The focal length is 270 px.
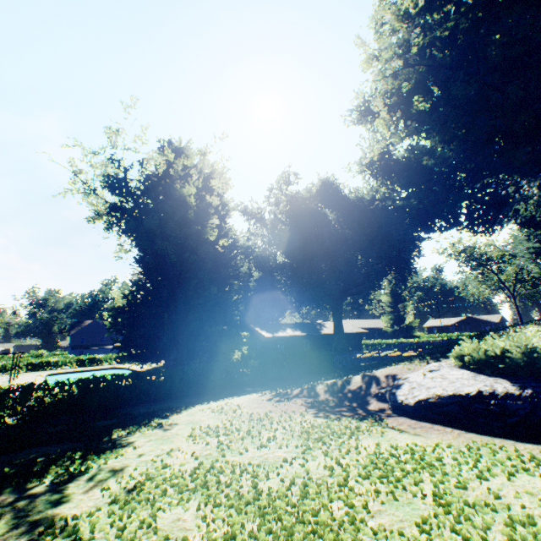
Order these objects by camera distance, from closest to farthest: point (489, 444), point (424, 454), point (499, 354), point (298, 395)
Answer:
point (424, 454) < point (489, 444) < point (499, 354) < point (298, 395)

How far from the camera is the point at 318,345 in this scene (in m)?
46.2

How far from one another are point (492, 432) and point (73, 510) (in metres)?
8.79

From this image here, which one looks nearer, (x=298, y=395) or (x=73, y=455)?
(x=73, y=455)

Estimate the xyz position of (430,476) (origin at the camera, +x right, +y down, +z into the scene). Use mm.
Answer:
(2709, 3481, 4574)

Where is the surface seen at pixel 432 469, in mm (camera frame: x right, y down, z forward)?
(2892, 3556, 4832)

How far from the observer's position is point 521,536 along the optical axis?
128 inches

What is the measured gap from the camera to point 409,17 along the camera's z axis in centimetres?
1875

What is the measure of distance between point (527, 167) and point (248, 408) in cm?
2067

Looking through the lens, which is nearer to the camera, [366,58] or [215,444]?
[215,444]

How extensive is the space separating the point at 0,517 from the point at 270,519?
4.18m

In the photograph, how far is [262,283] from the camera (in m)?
41.1

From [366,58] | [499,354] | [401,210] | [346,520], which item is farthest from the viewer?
[401,210]

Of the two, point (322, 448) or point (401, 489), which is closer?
point (401, 489)

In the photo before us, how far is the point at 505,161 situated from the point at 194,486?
79.3ft

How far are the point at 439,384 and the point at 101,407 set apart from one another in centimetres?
1603

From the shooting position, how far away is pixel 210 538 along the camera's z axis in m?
3.46

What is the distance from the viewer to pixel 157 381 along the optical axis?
53.7ft

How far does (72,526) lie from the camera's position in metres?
3.78

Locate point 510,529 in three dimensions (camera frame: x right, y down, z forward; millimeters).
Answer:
(3032, 3266, 3410)

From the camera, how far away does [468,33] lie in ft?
48.5

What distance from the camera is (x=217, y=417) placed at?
915 centimetres

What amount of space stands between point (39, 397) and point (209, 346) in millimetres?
11378
